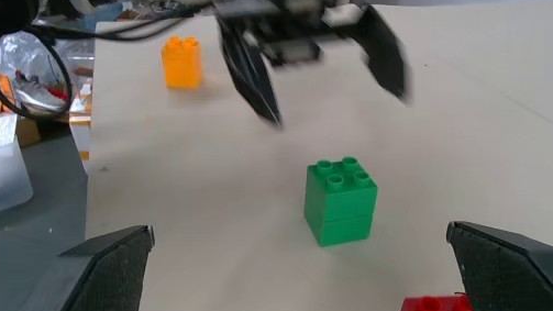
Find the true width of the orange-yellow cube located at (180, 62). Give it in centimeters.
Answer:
3.7
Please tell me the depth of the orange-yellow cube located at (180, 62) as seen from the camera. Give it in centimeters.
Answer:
40.6
